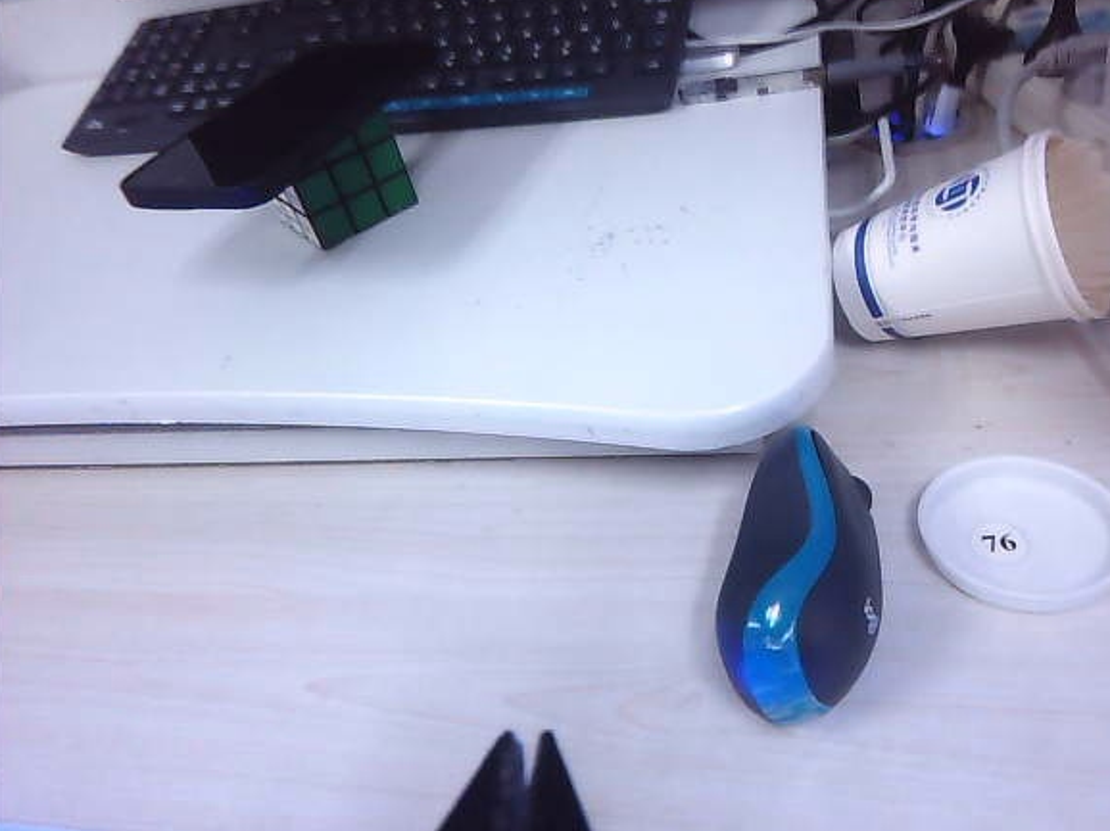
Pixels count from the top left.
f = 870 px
If x-coordinates increased from the right edge toward the left edge, would the phone have a higher x-coordinate than the blue mouse? yes
Is pulling the phone to the left in the photo a way to move it away from the blue mouse? yes
If you pan a magnifier upward starting at the photo's bottom edge, which of the phone or the blue mouse does it pass over first? the blue mouse
Suppose a robot must pull the paper cup, not push it, so it ends up further off-centre in the image. Which side of the paper cup should the gripper hold, left or right? right
To spot the paper cup near the end of an edge-to-edge sweep of the photo, should the sweep begin at the right or left edge? left
Sorting objects by depth in ascending order, with depth measured from the camera, which comes first, the blue mouse or the phone? the blue mouse
